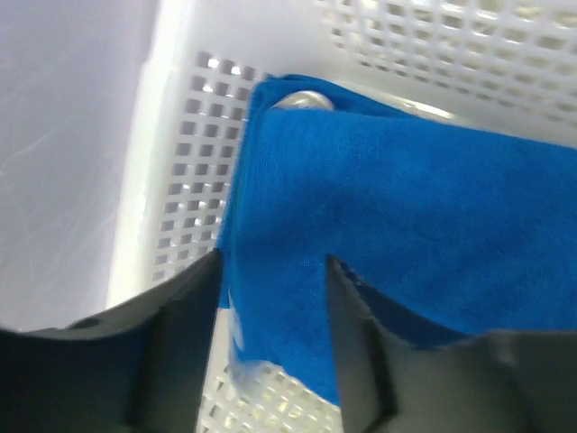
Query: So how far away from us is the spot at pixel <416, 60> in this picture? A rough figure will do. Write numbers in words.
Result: Sixteen centimetres.
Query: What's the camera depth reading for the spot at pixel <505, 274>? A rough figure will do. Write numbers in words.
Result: Fourteen centimetres.
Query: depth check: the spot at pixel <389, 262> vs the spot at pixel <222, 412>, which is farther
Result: The spot at pixel <222, 412>.
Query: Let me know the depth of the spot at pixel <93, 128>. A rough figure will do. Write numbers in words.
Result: Fifteen centimetres.
